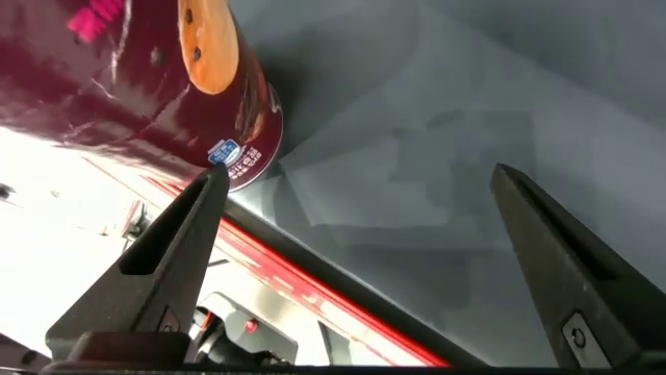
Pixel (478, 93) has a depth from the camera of 16.4 cm.
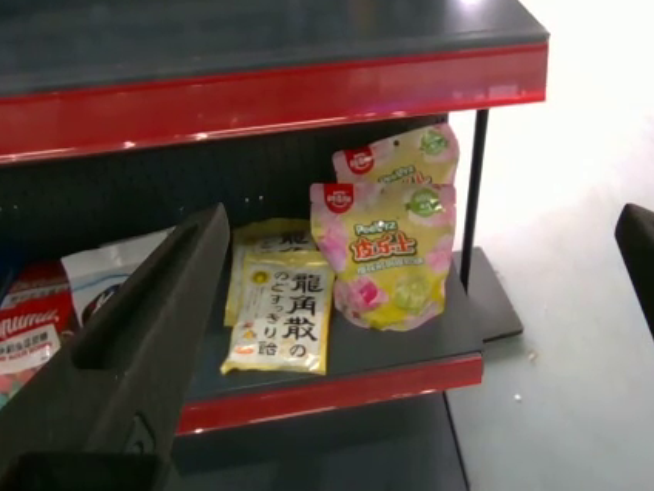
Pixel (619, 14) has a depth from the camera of 221.0 cm.
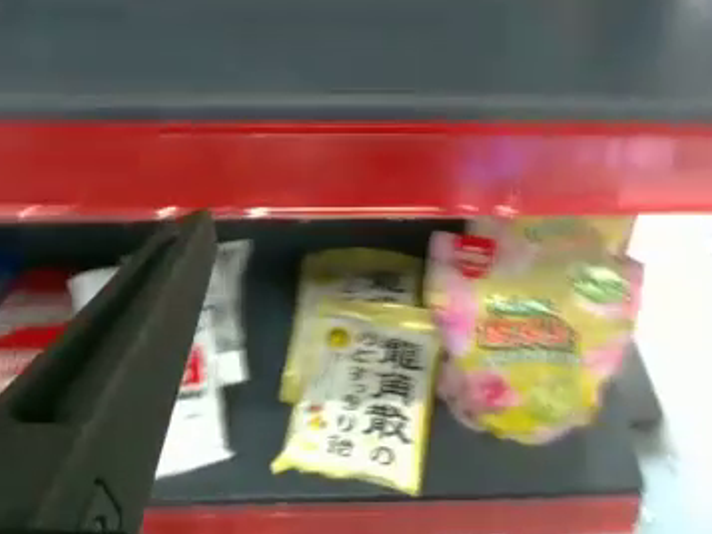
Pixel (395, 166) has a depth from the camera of 26.4 cm.
